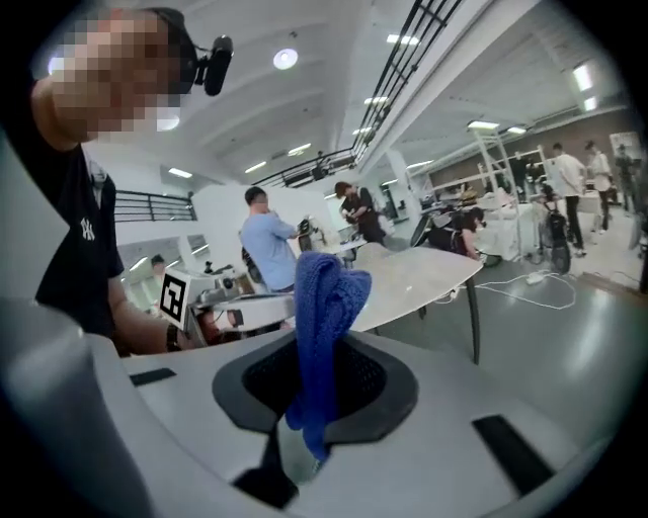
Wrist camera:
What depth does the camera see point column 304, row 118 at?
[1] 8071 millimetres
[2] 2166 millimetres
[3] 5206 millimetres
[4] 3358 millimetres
[3]
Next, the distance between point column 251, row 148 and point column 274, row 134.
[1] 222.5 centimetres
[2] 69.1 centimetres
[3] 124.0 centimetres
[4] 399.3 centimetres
[3]
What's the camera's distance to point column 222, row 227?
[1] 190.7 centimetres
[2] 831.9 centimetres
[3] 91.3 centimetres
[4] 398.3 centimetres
[4]
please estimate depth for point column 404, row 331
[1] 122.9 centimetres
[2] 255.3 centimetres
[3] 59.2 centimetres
[1]
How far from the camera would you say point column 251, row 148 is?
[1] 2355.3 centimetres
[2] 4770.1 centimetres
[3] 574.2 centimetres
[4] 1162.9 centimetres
[3]
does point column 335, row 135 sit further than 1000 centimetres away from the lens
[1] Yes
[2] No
[2]
